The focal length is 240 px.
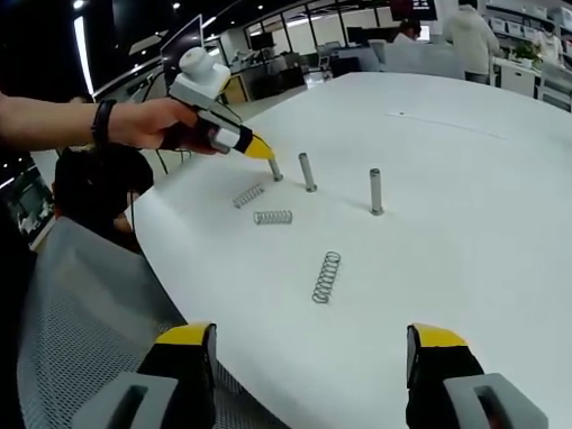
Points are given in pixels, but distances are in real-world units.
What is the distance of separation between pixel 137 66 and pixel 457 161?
22.943 feet

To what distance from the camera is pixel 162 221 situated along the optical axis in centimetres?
42.2

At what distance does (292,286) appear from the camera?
0.763 feet

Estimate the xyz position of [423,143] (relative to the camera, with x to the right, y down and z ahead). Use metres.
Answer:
(0.246, -0.134, 0.368)

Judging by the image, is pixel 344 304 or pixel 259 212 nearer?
pixel 344 304

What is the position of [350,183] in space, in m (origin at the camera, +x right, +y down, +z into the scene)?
(0.092, -0.045, 0.335)

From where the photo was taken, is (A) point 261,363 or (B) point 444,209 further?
(B) point 444,209

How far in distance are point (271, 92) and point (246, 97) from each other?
55.3 centimetres

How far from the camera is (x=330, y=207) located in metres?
0.307

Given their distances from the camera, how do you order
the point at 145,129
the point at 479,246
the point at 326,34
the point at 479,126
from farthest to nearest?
the point at 326,34 > the point at 479,126 > the point at 145,129 > the point at 479,246

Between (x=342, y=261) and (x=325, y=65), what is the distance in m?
5.826

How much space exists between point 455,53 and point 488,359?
1.438 m

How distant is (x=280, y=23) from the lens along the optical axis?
15.652 feet

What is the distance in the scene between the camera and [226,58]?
5.116 meters

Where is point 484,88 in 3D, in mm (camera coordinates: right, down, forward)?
(764, -521, 589)

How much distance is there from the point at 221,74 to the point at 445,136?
0.406m

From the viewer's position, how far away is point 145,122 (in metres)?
0.257

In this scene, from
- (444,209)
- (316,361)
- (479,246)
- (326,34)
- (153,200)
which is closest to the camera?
(316,361)

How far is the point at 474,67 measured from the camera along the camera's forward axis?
1496 mm

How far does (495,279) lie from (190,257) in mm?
372

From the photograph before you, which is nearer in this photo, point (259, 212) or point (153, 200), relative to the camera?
point (259, 212)

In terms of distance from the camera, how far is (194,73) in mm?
250

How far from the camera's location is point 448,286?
17.5cm
